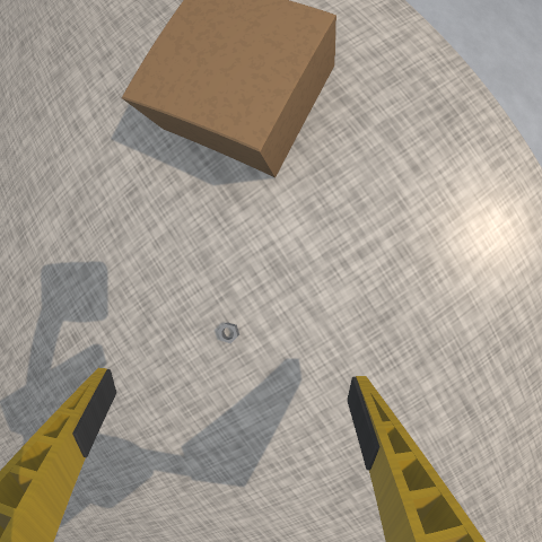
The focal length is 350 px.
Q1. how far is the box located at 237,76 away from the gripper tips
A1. I'd put it at 12.8 centimeters.

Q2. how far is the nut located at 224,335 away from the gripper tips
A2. I'd put it at 5.4 centimeters.

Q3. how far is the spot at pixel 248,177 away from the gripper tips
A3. I'd put it at 10.8 centimeters.

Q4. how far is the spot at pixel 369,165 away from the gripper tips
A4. I'd put it at 12.8 centimeters.

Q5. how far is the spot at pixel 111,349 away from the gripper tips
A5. I'd put it at 10.5 centimeters.

